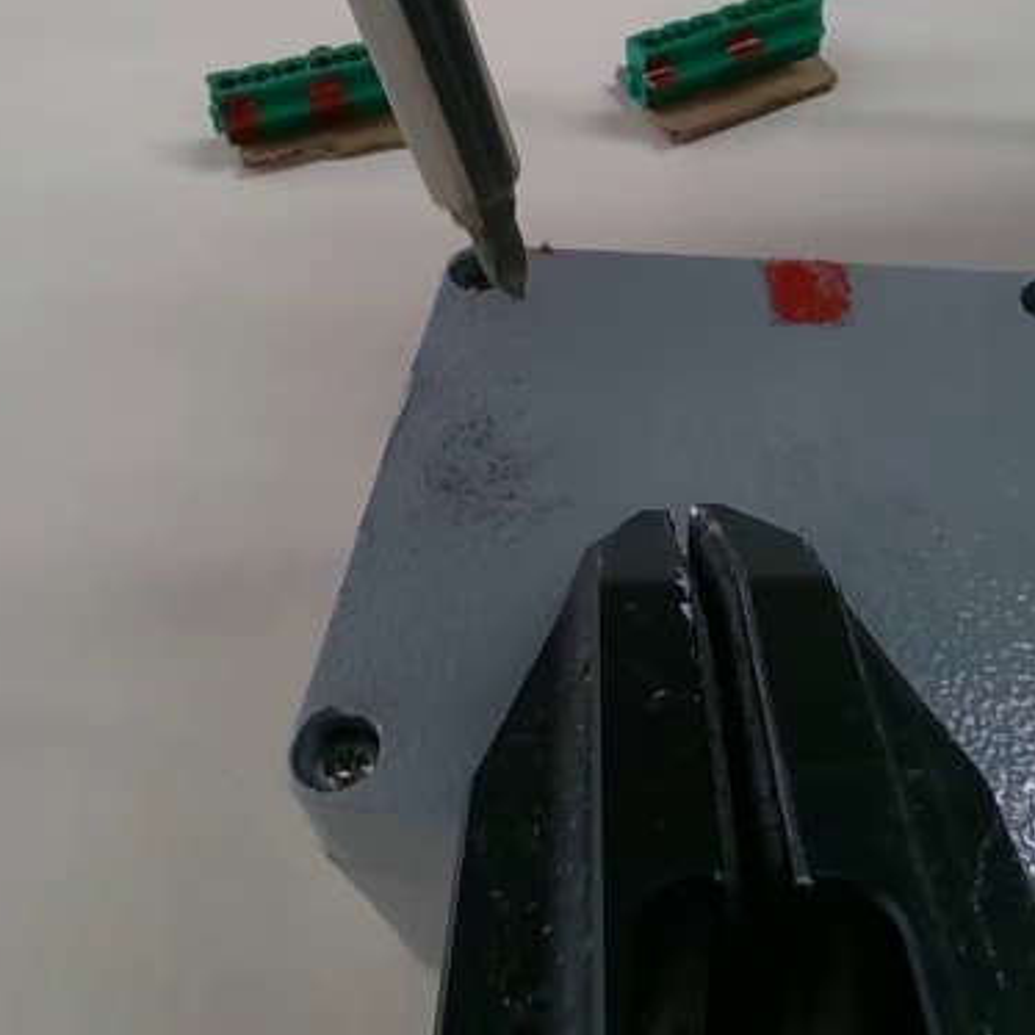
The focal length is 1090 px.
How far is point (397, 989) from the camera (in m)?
0.138
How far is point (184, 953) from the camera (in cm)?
14.2
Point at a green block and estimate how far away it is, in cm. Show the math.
Pixel: (707, 51)
Opposite edges: (621, 81), (821, 9)
Apparent size = √((821 - 621)² + (81 - 9)²) = 213 px
Real size ≈ 4.8 cm
Distance from the camera = focal length · real size / apparent size = 1090 · 4.8 / 213 = 24.6 cm
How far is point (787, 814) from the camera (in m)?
0.062
